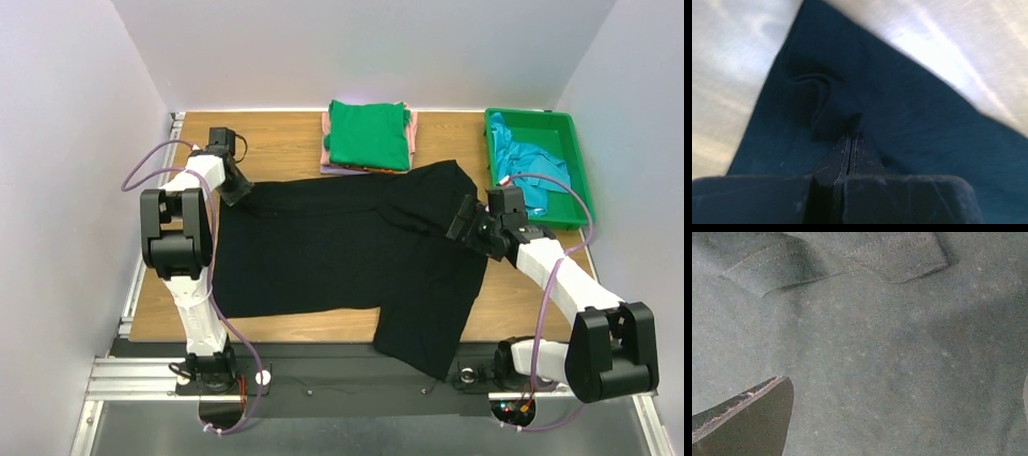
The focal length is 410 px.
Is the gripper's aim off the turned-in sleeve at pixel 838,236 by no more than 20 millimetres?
no
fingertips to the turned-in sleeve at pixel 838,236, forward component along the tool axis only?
89 millimetres in the pointing direction.
